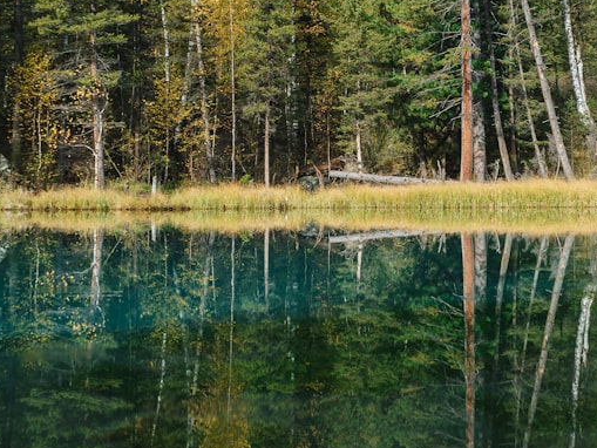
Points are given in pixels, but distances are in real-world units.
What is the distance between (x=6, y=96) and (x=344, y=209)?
53.0ft

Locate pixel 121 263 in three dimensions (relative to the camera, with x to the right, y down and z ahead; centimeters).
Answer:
(-258, 57, 1009)

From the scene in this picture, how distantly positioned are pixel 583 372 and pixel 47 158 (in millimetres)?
25488

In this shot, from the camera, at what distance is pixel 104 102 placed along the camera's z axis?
80.8ft

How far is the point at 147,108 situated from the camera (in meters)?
27.7

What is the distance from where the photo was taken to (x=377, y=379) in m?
4.11

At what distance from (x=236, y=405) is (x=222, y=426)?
1.07 ft

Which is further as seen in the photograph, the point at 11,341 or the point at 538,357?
the point at 11,341

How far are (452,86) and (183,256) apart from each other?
606 inches

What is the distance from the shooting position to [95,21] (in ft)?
75.6

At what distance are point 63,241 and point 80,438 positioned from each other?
10.5 m

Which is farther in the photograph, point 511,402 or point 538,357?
point 538,357

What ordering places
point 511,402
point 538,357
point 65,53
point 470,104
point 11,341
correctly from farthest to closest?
point 65,53 > point 470,104 > point 11,341 > point 538,357 > point 511,402

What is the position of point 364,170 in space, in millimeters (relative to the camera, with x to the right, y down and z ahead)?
(2965, -2392, 29884)

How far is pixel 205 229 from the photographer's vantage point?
51.4ft

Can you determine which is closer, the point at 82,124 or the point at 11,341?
the point at 11,341

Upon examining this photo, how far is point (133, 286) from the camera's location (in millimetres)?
8011

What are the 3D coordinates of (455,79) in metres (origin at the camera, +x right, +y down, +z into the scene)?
(5.11, -4.70, 21.40)

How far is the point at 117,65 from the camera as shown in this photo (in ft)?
89.5

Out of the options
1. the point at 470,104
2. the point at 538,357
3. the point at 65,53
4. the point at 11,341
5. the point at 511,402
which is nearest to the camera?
the point at 511,402

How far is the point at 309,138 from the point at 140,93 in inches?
340

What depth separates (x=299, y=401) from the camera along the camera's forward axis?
3718 mm

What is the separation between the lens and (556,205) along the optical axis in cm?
1827
